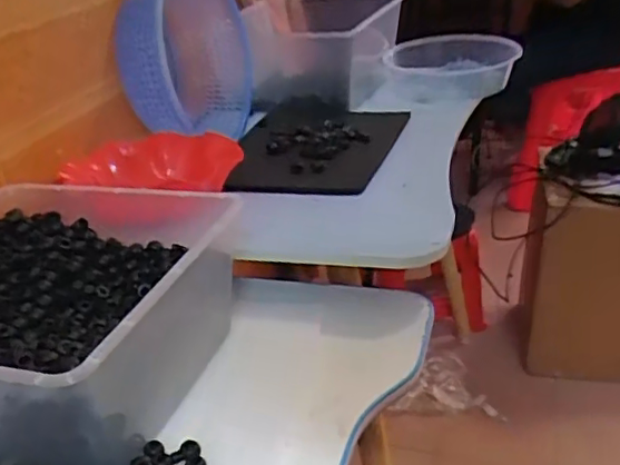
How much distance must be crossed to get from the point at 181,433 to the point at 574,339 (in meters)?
1.12

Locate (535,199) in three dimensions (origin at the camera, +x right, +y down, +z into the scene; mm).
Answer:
(465, -63, 1388)

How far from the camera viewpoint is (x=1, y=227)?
69.2 cm

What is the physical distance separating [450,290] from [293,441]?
121.0 centimetres

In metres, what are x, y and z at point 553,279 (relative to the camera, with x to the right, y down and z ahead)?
(0.499, 0.101, 1.361)

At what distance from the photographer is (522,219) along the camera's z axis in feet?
6.70

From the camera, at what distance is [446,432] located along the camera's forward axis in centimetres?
142.8

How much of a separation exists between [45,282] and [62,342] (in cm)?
12.0

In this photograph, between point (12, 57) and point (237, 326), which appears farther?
point (12, 57)

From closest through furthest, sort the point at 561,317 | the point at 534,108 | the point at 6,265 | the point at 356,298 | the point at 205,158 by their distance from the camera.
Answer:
the point at 6,265 < the point at 356,298 < the point at 205,158 < the point at 561,317 < the point at 534,108

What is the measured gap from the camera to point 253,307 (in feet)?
2.36

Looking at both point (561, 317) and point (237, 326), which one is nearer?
point (237, 326)

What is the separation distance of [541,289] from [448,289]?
359 mm

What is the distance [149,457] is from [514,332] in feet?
4.83

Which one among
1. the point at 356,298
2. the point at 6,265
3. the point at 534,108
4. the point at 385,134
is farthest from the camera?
the point at 534,108

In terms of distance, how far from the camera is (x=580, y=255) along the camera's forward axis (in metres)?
1.33

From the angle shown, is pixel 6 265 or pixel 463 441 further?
pixel 463 441

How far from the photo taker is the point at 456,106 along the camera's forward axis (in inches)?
46.39

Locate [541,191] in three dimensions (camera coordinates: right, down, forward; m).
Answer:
(0.479, -0.079, 1.396)

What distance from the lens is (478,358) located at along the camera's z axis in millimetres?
1738

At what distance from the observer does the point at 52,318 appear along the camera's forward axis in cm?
62.6

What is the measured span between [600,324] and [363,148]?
2.417ft

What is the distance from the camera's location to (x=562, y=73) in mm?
2240
